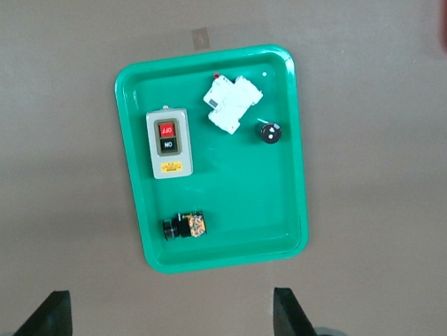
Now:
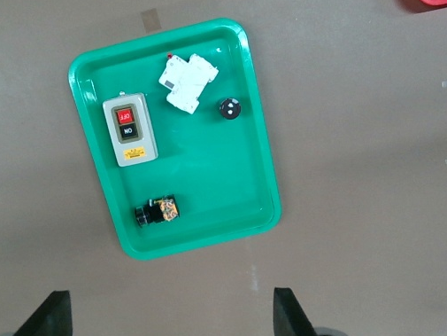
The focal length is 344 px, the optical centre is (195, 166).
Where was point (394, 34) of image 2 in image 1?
[437, 75]
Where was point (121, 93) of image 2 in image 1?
[165, 107]
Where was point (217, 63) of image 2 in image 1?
[261, 87]
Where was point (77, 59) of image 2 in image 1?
[125, 70]
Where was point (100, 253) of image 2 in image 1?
[122, 262]
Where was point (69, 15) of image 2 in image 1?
[122, 26]
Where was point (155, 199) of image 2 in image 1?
[183, 214]
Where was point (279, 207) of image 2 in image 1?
[306, 235]
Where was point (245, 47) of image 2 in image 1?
[291, 74]
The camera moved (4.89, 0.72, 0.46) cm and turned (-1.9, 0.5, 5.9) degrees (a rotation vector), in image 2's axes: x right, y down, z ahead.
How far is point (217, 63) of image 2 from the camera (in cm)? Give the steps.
Same point in image 1: (261, 87)
Lens distortion: small
With the camera's turn undone = (261, 87) rotated by (1.9, -0.5, -5.9) degrees = (249, 69)
Disparity in x = 249 − 217 = 32 px
Pixels from centre = 249 − 195 = 54 px
Depth = (focal length × move right − pixels from centre × move ahead) ÷ disparity = (344 × 4.89 − 54 × 0.46) ÷ 32 = (1682.16 − 24.84) ÷ 32 = 1657.32 ÷ 32 = 51.8 cm
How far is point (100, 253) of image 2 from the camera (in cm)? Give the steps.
Same point in image 1: (122, 262)
Lens distortion: small
With the camera's turn undone = (122, 262) rotated by (1.9, -0.5, -5.9) degrees = (129, 257)
Disparity in x = 129 − 100 = 29 px
Pixels from centre = 129 − 195 = -66 px
Depth = (focal length × move right − pixels from centre × move ahead) ÷ disparity = (344 × 4.89 − (-66) × 0.46) ÷ 29 = (1682.16 − (-30.36)) ÷ 29 = 1712.52 ÷ 29 = 59.1 cm
